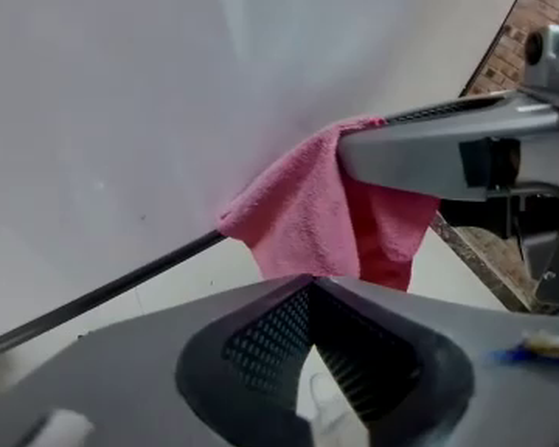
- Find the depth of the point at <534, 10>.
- 35.7 cm from the camera.
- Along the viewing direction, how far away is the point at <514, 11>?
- It's about 43.4 cm away.
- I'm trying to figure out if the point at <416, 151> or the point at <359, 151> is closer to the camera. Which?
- The closer one is the point at <416, 151>.
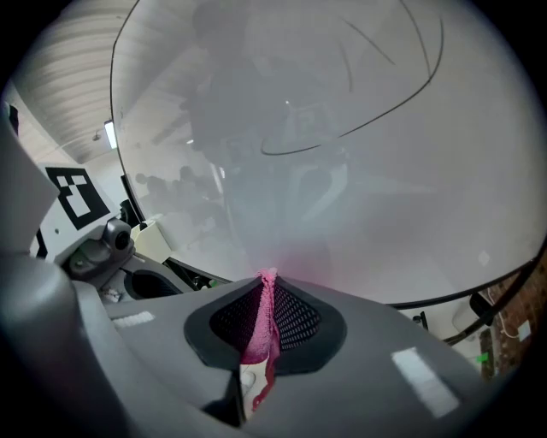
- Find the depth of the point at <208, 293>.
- 6.8 cm from the camera.
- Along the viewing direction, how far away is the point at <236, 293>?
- It's about 7.5 cm away.
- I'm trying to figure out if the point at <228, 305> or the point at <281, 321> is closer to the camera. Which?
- The closer one is the point at <228, 305>.
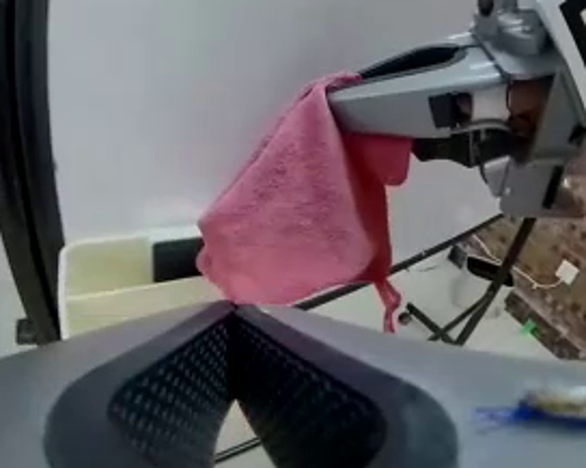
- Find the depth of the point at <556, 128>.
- 14.8 cm from the camera.
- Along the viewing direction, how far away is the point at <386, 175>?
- It's about 19.8 cm away.
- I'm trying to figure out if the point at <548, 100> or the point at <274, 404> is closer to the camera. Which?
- The closer one is the point at <274, 404>.
